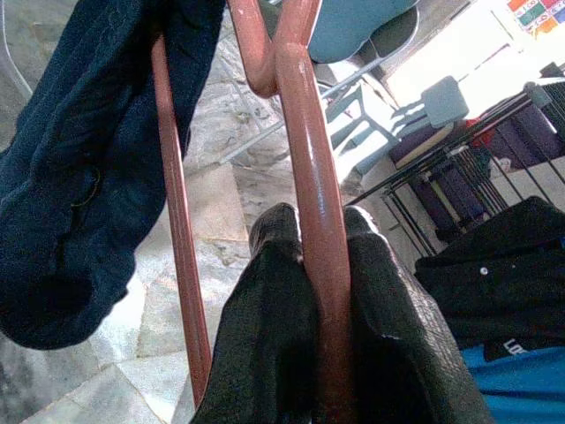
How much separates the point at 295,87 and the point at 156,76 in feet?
0.312

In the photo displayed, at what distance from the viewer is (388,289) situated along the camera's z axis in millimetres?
62

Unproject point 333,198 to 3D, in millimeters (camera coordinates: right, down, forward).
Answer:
(10, -2, 67)

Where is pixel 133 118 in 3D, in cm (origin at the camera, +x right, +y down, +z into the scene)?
(-6.5, -3.9, 15.7)

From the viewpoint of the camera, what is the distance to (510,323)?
707 millimetres

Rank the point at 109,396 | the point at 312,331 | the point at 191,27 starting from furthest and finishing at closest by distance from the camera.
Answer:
1. the point at 109,396
2. the point at 191,27
3. the point at 312,331

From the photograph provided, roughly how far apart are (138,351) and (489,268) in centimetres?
78.1

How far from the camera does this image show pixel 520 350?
0.699m

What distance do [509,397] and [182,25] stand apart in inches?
35.35

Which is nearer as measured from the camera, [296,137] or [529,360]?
[296,137]

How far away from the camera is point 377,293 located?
0.200 feet

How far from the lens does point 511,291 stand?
2.365ft

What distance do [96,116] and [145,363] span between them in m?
0.769

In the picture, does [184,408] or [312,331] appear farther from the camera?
[184,408]

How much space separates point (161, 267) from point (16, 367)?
0.342 m

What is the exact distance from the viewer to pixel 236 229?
3.715 feet

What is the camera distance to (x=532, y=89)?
681 millimetres

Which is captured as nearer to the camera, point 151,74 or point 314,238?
point 314,238

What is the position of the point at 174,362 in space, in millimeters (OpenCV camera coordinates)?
(-246, 354, 818)

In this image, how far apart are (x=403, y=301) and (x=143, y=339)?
85.9 cm

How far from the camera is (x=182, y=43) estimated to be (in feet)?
0.478

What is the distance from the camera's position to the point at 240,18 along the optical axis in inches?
3.77

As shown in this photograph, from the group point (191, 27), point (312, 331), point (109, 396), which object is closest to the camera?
point (312, 331)
